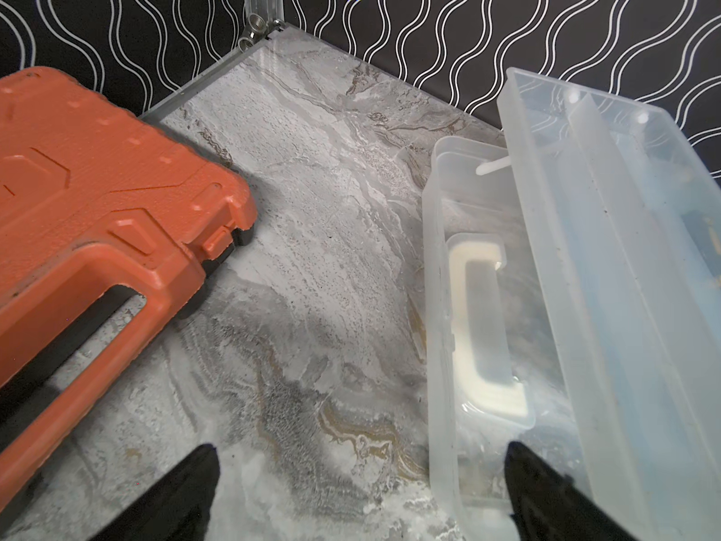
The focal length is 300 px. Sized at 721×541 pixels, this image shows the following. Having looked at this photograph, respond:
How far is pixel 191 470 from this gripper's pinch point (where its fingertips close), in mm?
48

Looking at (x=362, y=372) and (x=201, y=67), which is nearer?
(x=362, y=372)

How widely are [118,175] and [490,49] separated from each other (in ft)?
1.313

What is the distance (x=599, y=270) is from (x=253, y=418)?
0.688 feet

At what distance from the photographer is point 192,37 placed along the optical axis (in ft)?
1.096

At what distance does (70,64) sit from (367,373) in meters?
0.348

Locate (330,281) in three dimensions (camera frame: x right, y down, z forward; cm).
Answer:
(-2.4, 0.8, 24.5)

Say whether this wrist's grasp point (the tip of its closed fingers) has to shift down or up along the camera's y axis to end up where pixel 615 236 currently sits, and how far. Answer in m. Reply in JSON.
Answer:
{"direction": "up", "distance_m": 0.063}

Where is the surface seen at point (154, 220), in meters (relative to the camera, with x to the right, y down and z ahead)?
(-0.119, -0.028, 0.175)

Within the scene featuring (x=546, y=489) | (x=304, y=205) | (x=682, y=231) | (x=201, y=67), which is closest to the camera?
(x=546, y=489)

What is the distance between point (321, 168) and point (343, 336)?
0.512ft

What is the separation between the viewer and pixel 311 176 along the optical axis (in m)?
0.287

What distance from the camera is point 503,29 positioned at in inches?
13.24

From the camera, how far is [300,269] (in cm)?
24.3

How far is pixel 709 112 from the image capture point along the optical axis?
32.4 centimetres

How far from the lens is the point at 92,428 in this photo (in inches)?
6.96

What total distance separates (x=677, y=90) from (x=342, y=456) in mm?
483

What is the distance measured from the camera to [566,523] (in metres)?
0.068

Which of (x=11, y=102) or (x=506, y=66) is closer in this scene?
(x=11, y=102)

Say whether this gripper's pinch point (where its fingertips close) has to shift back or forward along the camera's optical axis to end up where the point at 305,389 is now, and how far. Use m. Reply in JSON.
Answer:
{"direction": "forward", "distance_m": 0.112}

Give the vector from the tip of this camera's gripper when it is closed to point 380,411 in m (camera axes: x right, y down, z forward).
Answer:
(0.013, 0.045, 0.117)

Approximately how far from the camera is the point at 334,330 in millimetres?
230

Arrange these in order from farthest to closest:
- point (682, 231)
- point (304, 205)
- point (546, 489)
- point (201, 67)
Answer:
point (201, 67)
point (304, 205)
point (682, 231)
point (546, 489)

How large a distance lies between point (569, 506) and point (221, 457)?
0.182 metres

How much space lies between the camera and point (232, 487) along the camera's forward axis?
0.593ft

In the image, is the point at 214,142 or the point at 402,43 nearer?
the point at 214,142

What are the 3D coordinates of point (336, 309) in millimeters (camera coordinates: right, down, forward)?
(-19, 27, 237)
